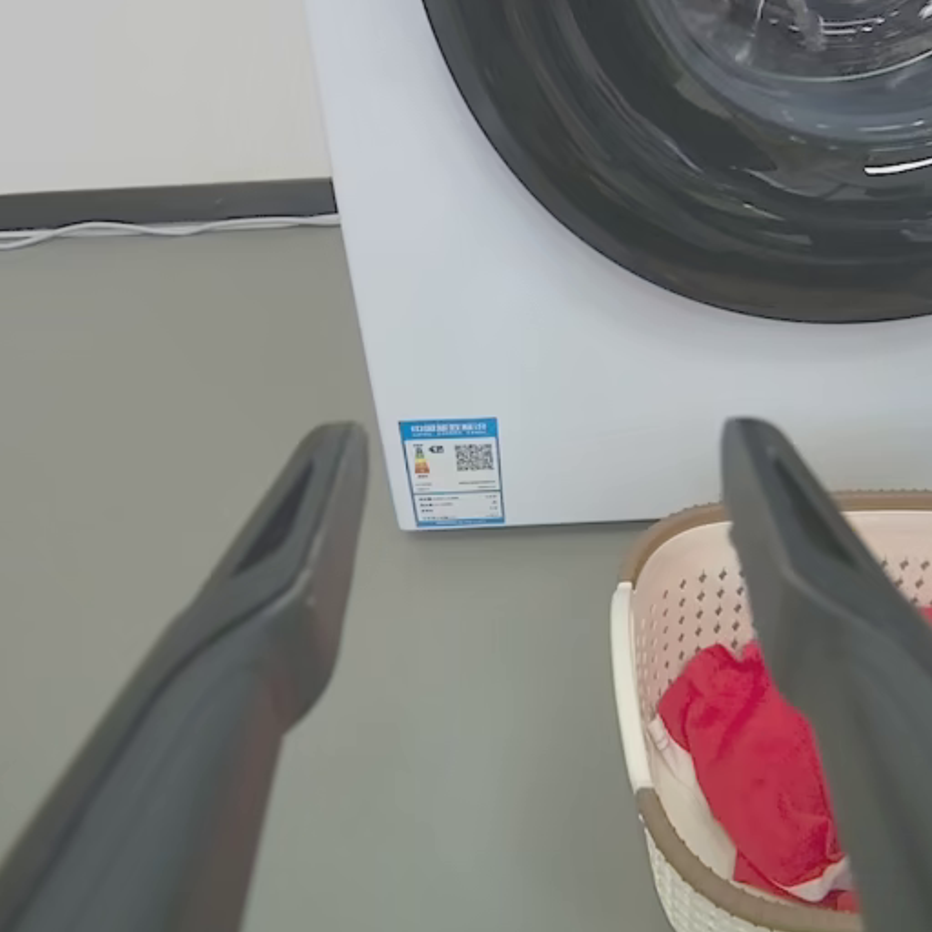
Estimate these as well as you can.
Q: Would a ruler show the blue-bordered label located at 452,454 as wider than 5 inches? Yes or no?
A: no
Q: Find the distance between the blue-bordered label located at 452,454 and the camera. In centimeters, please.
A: 67.4 centimeters
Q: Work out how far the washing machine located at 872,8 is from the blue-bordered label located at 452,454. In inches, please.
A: 16.0 inches
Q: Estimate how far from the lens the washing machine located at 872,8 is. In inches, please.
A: 19.5 inches
